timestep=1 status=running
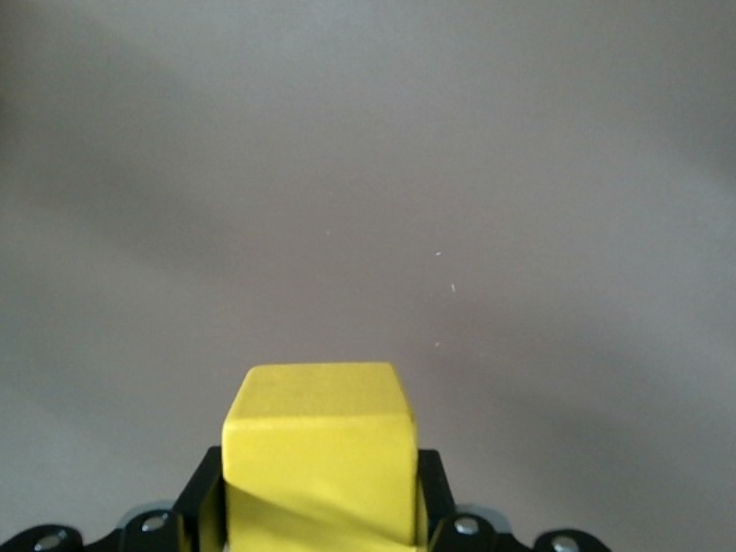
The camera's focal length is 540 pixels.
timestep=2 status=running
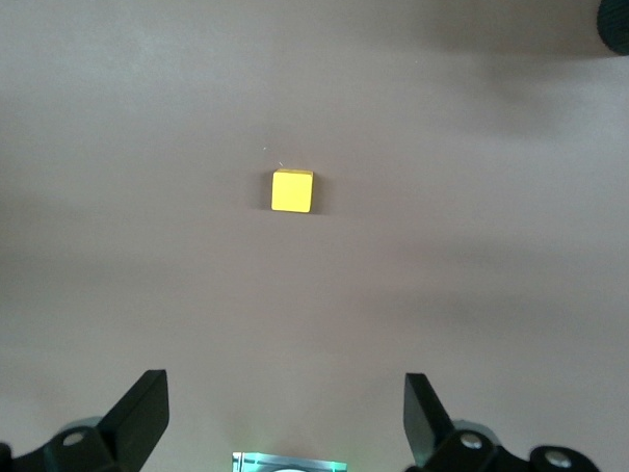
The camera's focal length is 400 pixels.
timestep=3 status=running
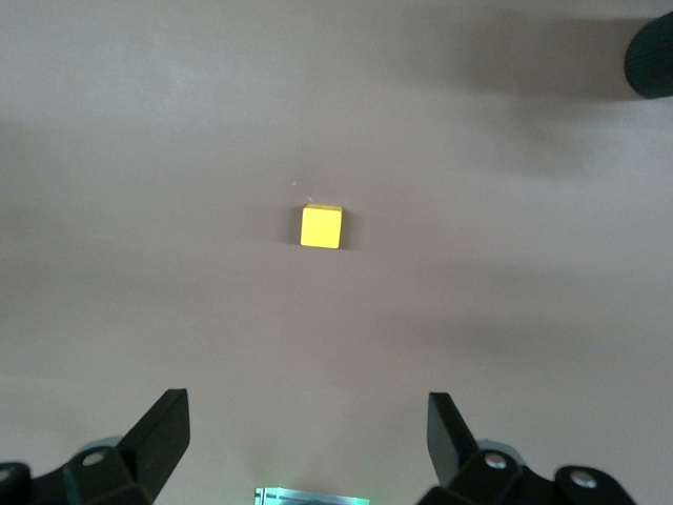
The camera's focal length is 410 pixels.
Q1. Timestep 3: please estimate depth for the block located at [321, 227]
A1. Approximately 52.5 cm.

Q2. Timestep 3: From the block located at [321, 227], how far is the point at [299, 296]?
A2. It comes to 12.7 cm.

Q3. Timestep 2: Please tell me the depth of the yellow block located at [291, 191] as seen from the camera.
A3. Close to 51.7 cm.

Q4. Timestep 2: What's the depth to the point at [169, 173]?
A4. The point at [169, 173] sits about 56.6 cm away.

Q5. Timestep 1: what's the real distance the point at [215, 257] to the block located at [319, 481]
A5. I'd say 34.6 cm.

